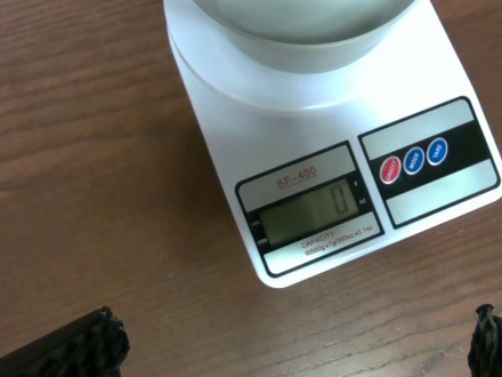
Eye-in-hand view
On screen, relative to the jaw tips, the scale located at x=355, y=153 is higher.
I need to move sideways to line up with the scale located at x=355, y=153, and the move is 3 centimetres right.
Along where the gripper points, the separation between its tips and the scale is 13 centimetres.
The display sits 11 centimetres from the gripper's fingertips.
